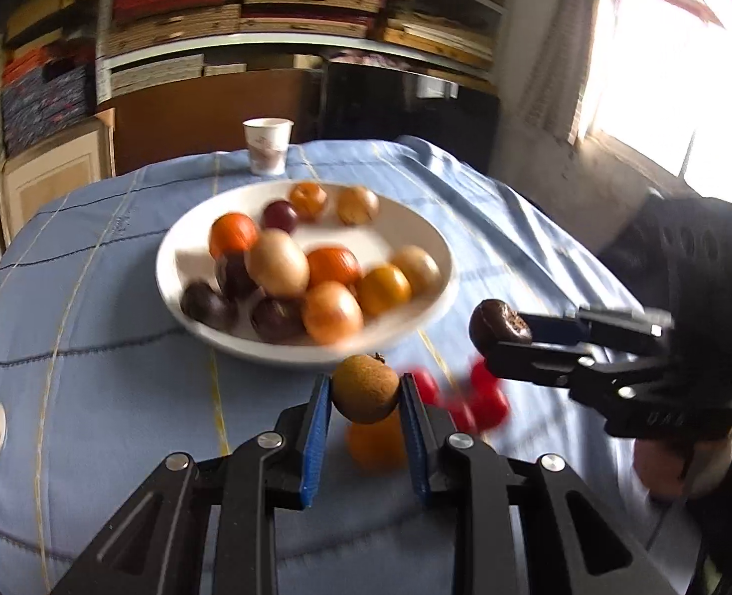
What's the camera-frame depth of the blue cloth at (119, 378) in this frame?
15.9cm
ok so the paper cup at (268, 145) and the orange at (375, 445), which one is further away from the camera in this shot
the paper cup
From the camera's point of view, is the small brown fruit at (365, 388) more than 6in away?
no
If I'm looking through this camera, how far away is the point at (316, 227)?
31.8cm
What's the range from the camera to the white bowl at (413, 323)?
19.0cm
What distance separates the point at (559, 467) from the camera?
6.1cm
